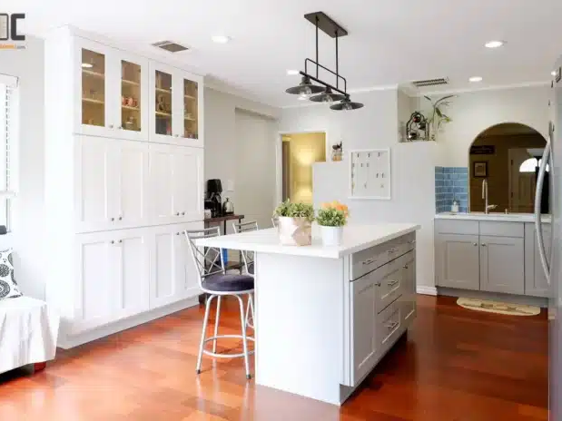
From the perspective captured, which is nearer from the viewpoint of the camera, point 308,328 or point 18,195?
point 308,328

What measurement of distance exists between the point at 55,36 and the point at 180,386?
9.06ft

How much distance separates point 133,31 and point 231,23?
78cm

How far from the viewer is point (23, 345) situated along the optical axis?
3.03 m

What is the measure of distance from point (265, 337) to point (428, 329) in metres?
1.86

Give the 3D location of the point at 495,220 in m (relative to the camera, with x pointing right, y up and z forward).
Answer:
(2.30, -0.11, 5.06)

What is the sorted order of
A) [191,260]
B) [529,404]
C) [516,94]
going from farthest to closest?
[516,94], [191,260], [529,404]

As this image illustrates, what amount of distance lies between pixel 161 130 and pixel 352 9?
2.08 metres

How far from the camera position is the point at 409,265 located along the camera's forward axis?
3.78 metres

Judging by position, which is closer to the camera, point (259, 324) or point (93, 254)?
point (259, 324)

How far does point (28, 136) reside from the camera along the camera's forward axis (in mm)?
3616

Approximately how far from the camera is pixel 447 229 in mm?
5317

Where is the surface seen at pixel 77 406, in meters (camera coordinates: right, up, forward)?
(-1.16, -1.12, 2.64)

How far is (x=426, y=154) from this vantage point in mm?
5367

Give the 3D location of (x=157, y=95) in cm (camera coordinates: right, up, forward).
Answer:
(-115, 107, 431)

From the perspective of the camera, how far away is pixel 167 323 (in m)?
4.27

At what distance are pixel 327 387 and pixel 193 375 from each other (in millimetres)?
928

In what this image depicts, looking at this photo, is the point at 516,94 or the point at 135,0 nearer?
the point at 135,0

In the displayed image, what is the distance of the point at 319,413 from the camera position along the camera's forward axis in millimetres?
2567

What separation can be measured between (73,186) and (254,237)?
4.98ft

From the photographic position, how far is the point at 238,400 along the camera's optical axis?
107 inches

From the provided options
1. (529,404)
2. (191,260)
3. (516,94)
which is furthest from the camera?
(516,94)

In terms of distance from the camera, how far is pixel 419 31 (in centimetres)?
363
